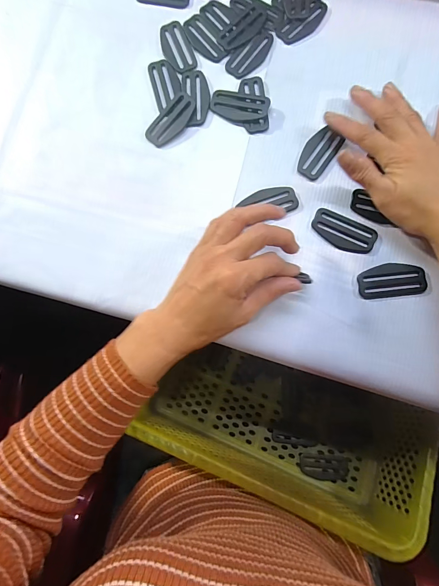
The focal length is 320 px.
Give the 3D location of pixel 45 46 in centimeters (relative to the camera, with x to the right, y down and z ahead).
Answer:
(-19.6, -27.7, 36.1)

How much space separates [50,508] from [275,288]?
0.24 meters

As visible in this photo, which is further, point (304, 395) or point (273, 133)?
point (304, 395)

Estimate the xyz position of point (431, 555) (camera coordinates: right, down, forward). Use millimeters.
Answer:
(269, 333, 406)

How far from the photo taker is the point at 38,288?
1.053 feet

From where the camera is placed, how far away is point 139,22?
1.125 ft

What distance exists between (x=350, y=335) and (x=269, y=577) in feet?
0.59

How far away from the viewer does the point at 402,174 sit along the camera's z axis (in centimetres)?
25.5

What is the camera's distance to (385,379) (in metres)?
0.28

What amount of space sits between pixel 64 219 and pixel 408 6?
0.42 metres

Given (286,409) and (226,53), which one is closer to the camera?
(226,53)

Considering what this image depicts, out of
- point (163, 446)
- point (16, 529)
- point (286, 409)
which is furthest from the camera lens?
point (286, 409)

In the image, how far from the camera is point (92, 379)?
0.26 m

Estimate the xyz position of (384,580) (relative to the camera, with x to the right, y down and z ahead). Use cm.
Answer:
(20.3, 35.4, 39.6)

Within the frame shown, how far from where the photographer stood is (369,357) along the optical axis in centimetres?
27.9

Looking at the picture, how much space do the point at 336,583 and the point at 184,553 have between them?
0.10 m

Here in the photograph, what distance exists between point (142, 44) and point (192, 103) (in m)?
0.09

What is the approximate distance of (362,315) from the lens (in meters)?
0.28

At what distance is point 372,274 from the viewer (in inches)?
11.20

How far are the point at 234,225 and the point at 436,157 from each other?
0.19 meters

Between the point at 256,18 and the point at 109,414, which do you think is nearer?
the point at 109,414

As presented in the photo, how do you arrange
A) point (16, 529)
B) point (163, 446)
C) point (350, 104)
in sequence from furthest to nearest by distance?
point (163, 446)
point (350, 104)
point (16, 529)

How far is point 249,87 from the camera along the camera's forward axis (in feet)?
1.05
